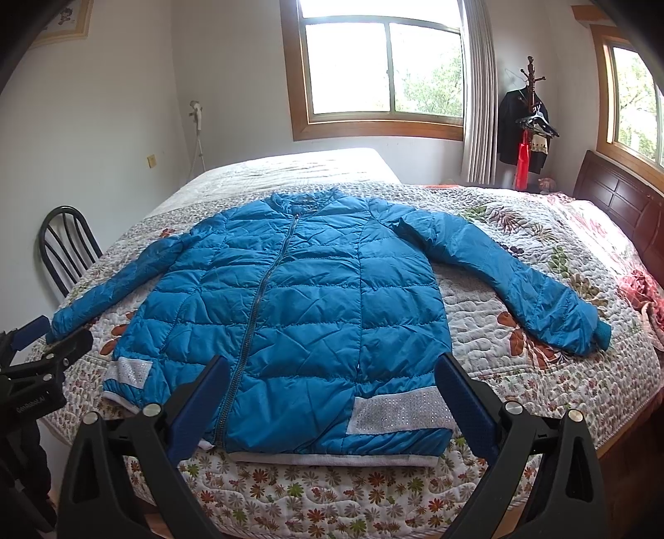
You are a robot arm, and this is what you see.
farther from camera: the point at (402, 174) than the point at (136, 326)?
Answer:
yes
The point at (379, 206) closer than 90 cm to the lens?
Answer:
yes
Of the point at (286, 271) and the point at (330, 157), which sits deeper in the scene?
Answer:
the point at (330, 157)
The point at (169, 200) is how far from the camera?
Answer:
92.7 cm
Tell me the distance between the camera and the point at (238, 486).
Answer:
15.7 cm
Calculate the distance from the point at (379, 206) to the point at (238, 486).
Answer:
53.1 cm
